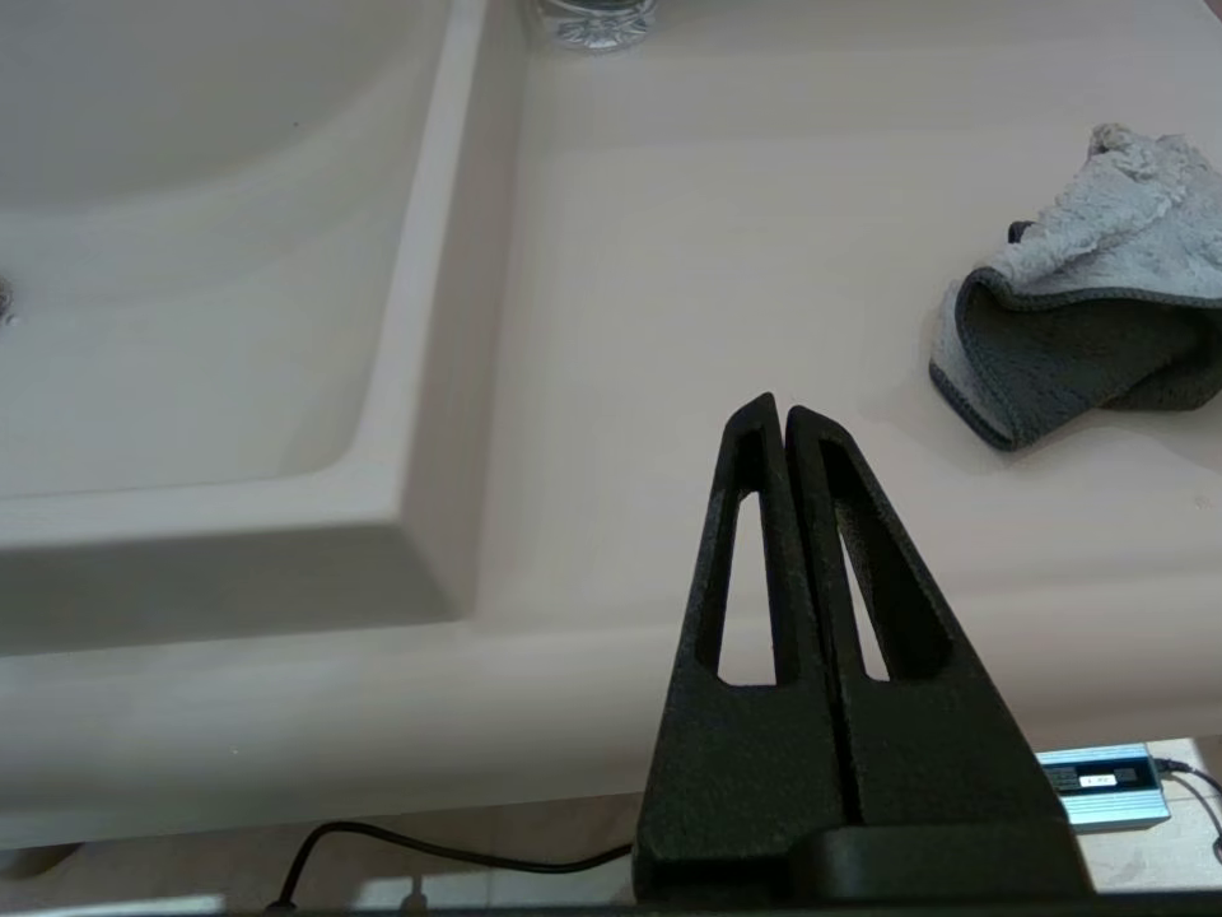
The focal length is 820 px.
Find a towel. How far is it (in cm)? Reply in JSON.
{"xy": [1125, 303], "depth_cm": 25.7}
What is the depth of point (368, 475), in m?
0.206
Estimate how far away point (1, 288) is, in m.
0.397
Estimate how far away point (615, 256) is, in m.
0.322
